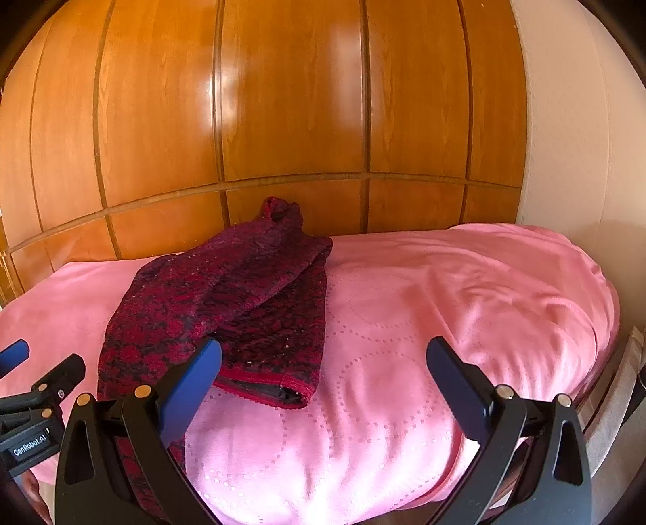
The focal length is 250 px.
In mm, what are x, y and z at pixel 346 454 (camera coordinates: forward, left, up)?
(183, -22, -170)

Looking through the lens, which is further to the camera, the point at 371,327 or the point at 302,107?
the point at 302,107

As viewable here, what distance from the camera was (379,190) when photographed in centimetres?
69.7

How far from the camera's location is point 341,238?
62.8 cm

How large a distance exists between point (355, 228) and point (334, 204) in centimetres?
10.4

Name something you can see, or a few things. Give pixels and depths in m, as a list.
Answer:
- bed (444, 323): 0.322 m

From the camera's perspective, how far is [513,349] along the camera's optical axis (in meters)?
0.264

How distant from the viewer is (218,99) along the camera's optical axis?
48.3 cm

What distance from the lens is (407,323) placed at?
1.089 feet

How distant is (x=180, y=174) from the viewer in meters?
0.551

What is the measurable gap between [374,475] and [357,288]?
29.2 cm

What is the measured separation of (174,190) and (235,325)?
486 mm

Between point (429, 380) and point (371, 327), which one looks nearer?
point (429, 380)

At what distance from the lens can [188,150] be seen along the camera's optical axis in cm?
52.7

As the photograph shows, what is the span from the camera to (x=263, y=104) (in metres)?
0.518

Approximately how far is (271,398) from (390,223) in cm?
65.5

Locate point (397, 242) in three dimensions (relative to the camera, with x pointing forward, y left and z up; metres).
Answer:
(0.580, -0.182, 0.067)
